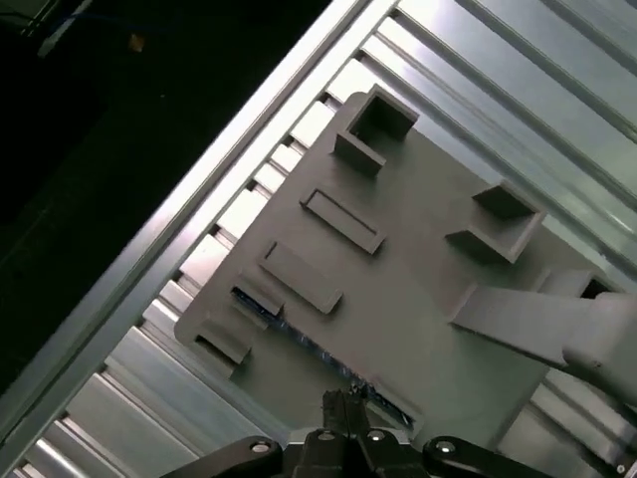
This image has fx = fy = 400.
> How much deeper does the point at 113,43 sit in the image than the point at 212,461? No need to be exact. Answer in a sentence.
I'd say 965 mm.
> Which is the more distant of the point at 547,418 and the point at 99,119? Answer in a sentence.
The point at 99,119 sits farther back.
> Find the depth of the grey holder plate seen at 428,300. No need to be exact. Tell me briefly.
260 mm, roughly.
